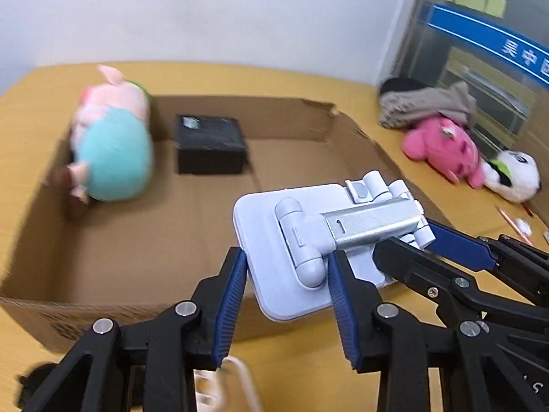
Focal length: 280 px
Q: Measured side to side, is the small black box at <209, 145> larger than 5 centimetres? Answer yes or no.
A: yes
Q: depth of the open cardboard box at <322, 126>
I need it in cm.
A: 52.3 centimetres
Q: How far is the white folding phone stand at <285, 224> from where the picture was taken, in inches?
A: 4.9 inches
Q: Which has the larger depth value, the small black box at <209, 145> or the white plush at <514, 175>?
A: the white plush
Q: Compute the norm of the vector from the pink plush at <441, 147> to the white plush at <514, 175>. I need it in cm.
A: 23.6 centimetres
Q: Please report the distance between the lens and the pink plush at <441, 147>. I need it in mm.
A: 547 millimetres
